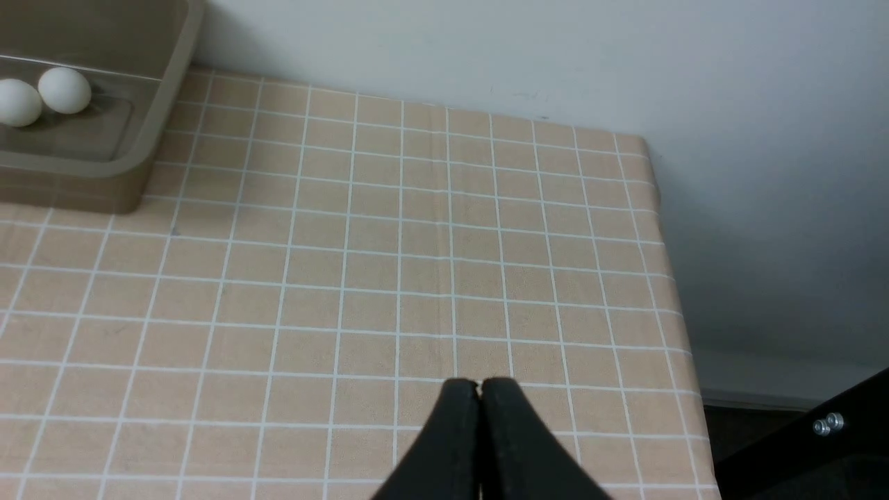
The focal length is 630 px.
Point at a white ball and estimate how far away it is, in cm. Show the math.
Location: (63, 85)
Opposite edges: (57, 111), (71, 69)
Span in pixels = √((71 - 57)² + (111 - 69)²) = 44 px
True span ≈ 3.9 cm
Distance = focal length · true span / span in pixels = 630 · 3.9 / 44 = 55.8 cm
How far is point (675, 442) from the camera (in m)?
0.518
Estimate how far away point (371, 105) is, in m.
0.663
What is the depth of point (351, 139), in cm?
63.0
